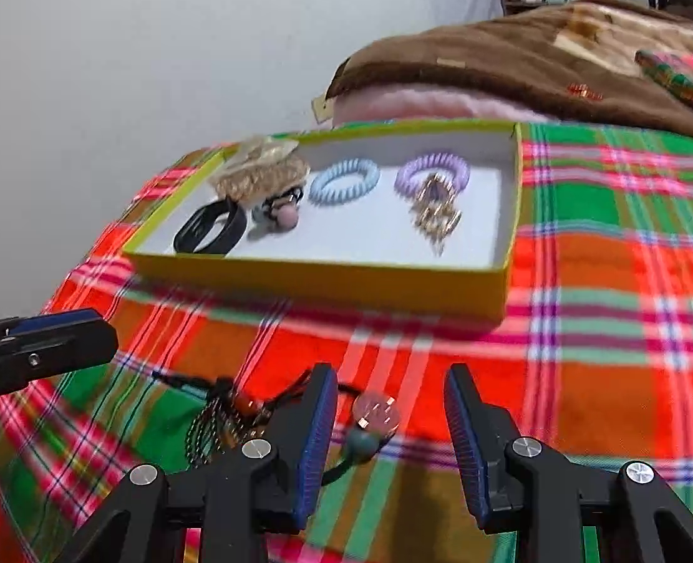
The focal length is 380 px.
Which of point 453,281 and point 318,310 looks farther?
point 318,310

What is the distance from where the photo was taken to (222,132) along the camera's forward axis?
1033mm

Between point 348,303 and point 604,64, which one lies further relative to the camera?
point 604,64

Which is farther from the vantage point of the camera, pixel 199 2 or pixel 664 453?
pixel 199 2

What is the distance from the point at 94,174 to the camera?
2.657 feet

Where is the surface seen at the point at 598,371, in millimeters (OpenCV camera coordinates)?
(103, 38, 132)

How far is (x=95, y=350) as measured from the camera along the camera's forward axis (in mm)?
133

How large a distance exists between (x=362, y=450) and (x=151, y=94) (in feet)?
3.403

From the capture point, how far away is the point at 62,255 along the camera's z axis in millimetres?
815

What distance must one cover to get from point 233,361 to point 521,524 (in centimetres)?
16.9

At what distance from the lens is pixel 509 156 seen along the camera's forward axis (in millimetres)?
247

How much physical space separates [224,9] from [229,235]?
981 millimetres

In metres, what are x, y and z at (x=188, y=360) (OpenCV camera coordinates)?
(-0.094, 0.046, 0.210)

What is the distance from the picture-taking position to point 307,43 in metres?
1.091

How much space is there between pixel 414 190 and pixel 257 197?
13.6 cm

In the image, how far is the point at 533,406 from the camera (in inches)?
5.23

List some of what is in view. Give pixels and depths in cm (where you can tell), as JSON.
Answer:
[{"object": "pink charm", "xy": [375, 413], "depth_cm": 14.6}, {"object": "plaid cloth", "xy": [640, 297], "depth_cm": 14.7}, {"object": "yellow-rimmed tray", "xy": [328, 274], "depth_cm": 18.7}, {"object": "dark beaded cord", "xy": [212, 422]}]

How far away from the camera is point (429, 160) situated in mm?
274
